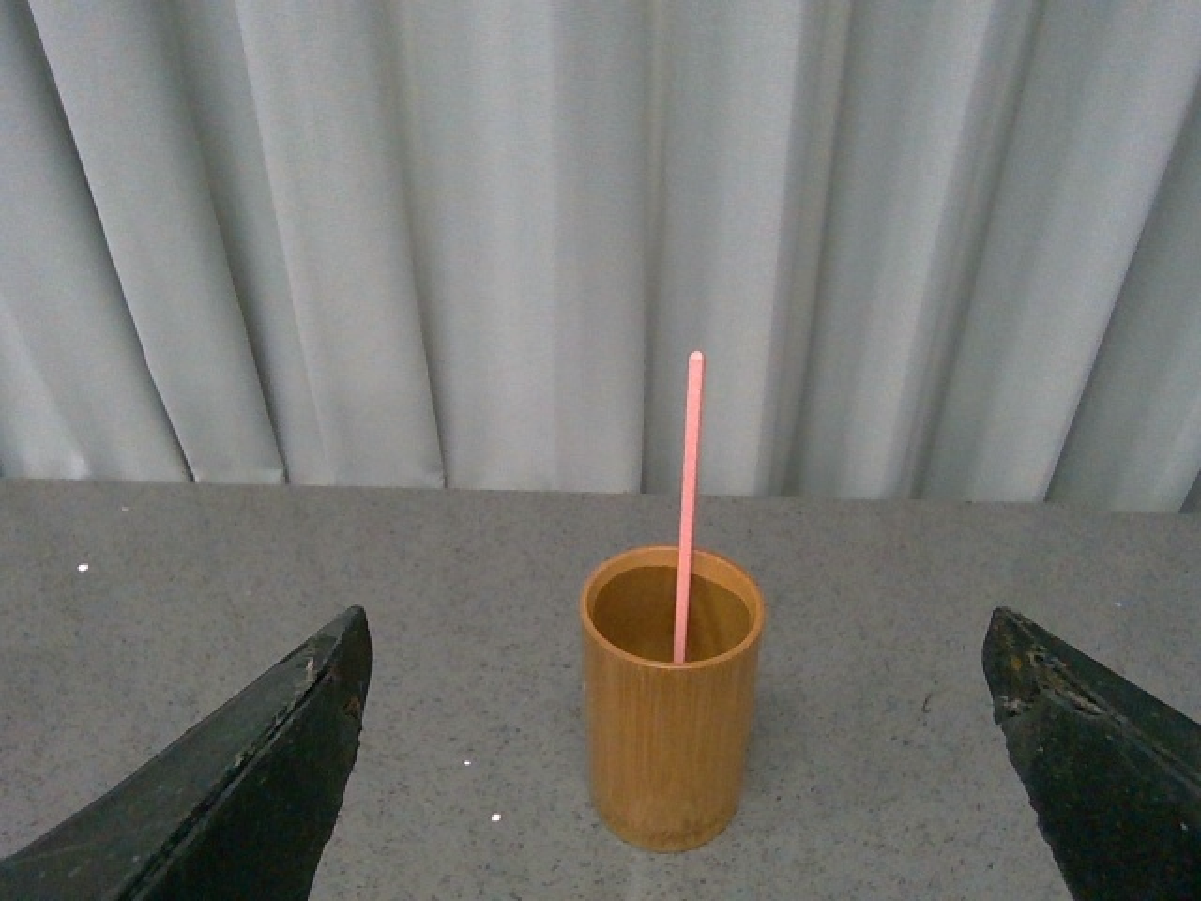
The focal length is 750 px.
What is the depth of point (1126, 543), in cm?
58.6
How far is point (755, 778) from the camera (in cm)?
40.3
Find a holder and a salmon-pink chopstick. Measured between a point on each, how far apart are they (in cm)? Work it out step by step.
Holder: pixel (672, 702), depth ≈ 31.3 cm
Salmon-pink chopstick: pixel (687, 492), depth ≈ 36.1 cm
Gap in the image plane ≈ 8.7 cm
Depth gap = 36.1 − 31.3 = 4.8 cm
Distance = √(gap in the image plane² + depth gap²) = √(8.7² + 4.8²) = 9.9 cm
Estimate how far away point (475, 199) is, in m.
0.55
